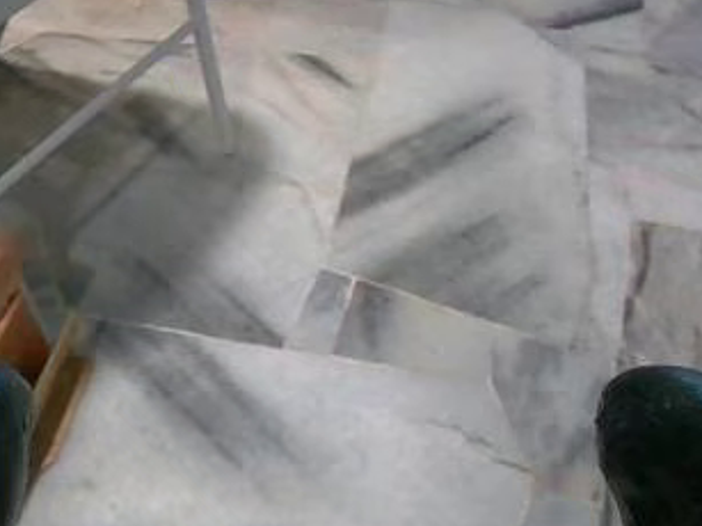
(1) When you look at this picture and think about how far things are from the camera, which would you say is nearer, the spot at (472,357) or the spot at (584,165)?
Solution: spot at (472,357)
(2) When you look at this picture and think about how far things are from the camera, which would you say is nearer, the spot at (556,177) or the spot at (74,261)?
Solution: spot at (74,261)
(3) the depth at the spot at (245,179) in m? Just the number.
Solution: 1.21
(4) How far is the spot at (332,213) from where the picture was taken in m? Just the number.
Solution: 1.18
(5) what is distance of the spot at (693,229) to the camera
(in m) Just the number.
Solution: 1.23
